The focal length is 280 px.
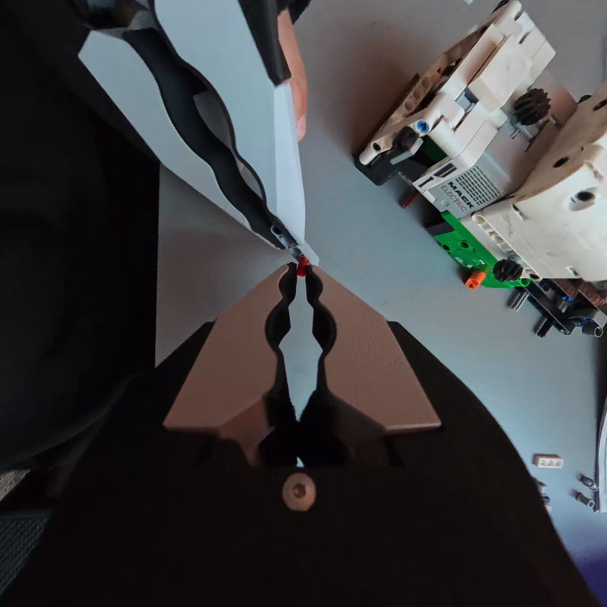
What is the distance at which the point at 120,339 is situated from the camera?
0.218 metres

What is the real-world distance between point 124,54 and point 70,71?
0.027 meters

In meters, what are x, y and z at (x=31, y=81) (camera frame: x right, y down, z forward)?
(-0.163, -0.133, 0.166)

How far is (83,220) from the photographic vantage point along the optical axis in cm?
19.1

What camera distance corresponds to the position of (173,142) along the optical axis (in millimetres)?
112

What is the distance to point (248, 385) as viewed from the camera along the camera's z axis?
0.074m

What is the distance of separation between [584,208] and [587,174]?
14 mm

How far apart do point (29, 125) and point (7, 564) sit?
281mm

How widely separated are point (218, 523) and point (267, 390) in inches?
1.16

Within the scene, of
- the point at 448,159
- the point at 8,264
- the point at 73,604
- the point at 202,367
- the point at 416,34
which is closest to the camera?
the point at 73,604

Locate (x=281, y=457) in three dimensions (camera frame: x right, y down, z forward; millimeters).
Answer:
(-14, 96, 179)

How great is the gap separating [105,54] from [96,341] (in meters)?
0.179

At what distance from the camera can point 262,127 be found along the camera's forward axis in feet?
0.324

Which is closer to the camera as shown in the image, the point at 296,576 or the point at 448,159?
the point at 296,576

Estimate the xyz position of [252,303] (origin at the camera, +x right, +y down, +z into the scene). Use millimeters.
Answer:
(-19, 0, 105)

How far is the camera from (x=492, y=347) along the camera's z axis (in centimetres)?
20.8

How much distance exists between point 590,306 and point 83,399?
374mm

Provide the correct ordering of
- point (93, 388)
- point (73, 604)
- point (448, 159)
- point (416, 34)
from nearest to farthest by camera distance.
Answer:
point (73, 604) → point (448, 159) → point (416, 34) → point (93, 388)

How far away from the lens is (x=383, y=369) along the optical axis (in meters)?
0.079

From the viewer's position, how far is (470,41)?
139 mm

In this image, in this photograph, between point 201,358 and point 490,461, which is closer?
point 490,461

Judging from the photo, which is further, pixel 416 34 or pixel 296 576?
pixel 416 34

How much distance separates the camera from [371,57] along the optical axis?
176mm
